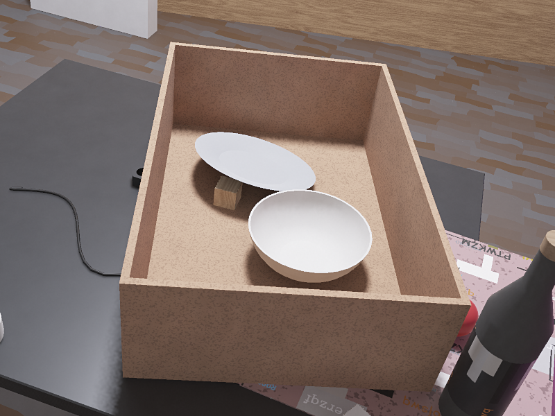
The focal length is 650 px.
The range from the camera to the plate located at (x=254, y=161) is 116.9cm.
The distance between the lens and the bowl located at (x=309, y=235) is 104.9cm.
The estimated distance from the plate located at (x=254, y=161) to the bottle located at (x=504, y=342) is 59.5cm.
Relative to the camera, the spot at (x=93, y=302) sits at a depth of 89.9cm.
